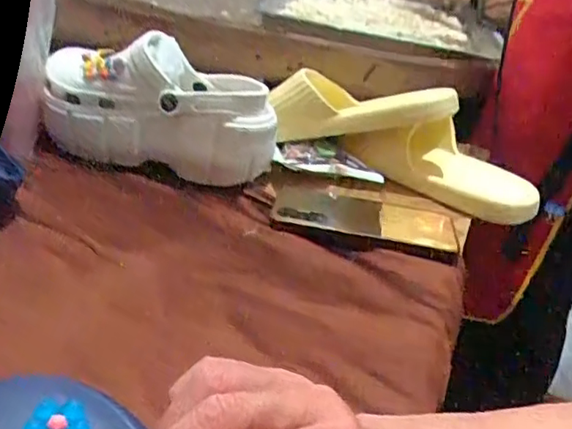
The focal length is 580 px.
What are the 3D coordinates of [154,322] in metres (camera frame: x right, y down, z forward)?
(-0.090, 0.073, 0.393)

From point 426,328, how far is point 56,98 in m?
0.40

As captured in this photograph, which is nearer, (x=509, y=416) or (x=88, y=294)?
(x=509, y=416)

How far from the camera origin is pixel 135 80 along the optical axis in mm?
529

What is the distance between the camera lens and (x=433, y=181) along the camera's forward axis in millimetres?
577

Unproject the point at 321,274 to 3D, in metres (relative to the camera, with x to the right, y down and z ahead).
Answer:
(0.027, 0.047, 0.452)

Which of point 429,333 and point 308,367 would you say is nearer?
point 308,367

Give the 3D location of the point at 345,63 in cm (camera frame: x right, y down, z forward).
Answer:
(6.7, -17.1, 65.3)

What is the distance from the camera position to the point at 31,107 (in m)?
0.57

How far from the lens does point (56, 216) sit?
0.48 metres

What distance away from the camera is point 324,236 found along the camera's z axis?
1.601 ft

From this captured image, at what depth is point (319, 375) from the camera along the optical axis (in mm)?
365

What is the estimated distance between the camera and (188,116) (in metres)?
0.53

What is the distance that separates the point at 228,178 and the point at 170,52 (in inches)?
5.12

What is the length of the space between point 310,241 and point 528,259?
1.530 feet

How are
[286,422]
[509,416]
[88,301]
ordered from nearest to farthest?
[286,422] → [509,416] → [88,301]

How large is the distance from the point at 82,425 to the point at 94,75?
381 mm

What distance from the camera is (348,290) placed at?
435mm

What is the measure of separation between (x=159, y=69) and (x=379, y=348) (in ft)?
1.03

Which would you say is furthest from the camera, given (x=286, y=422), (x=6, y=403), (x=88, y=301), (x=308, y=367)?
(x=88, y=301)

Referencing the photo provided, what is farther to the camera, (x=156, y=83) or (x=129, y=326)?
(x=156, y=83)

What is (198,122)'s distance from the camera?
0.53 metres

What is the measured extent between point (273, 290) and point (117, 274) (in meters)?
0.12
